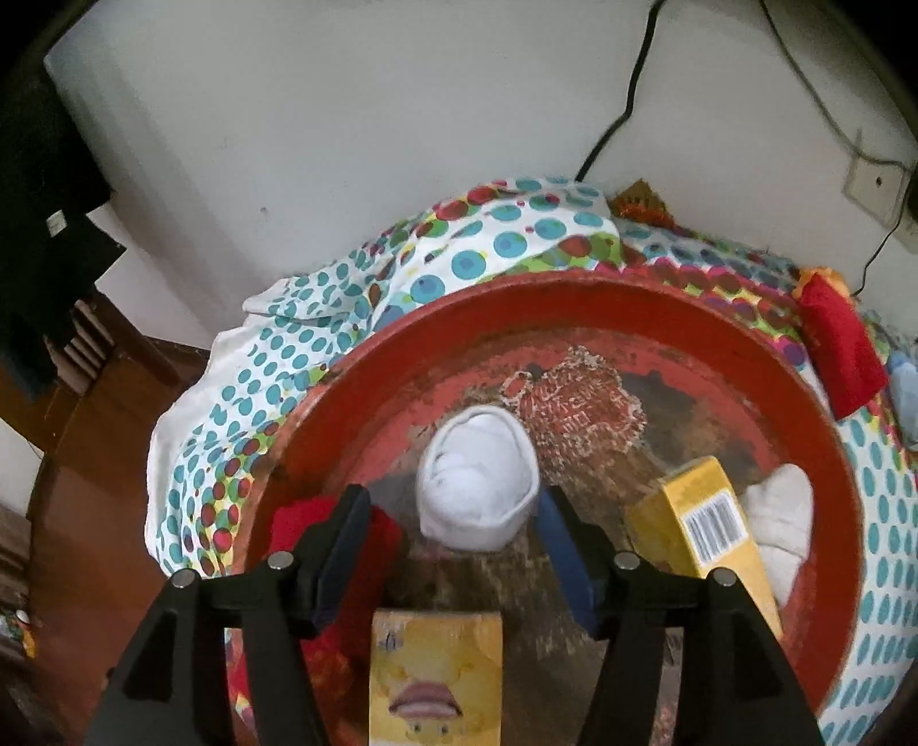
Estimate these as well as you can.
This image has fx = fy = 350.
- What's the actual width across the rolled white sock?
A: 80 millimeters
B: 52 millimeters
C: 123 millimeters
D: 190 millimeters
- B
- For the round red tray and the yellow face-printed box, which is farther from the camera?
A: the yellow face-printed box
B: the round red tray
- B
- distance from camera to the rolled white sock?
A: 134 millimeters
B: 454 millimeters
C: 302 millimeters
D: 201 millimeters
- A
